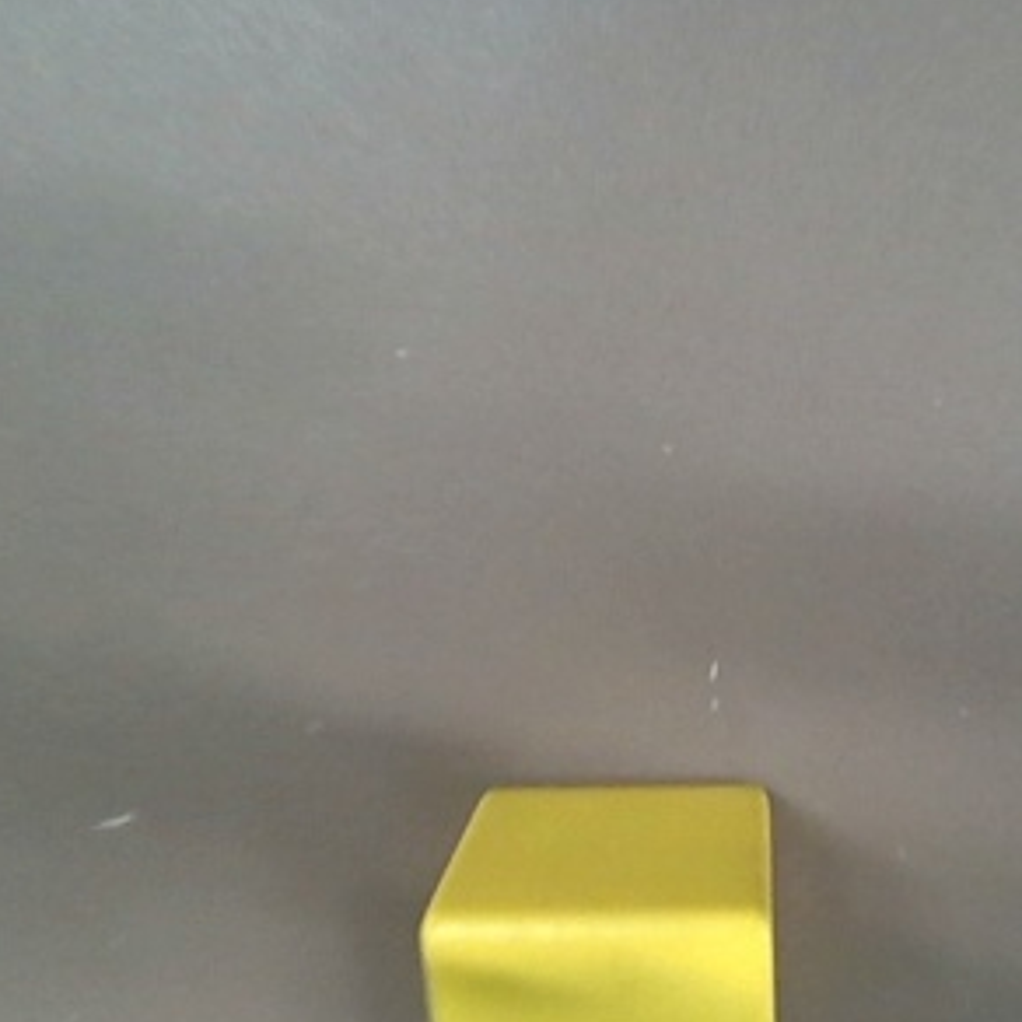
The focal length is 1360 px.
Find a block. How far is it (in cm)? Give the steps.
Location: (600, 922)
Opposite edges: (433, 1004), (772, 998)
Size in pixels = √((772 − 433)² + (1004 − 998)²) = 339 px
Real size ≈ 4.8 cm
Depth = focal length × real size / size in pixels = 1360 × 4.8 / 339 = 19.3 cm
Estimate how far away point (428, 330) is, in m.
0.219
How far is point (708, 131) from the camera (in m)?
0.209
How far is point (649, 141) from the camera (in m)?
0.210
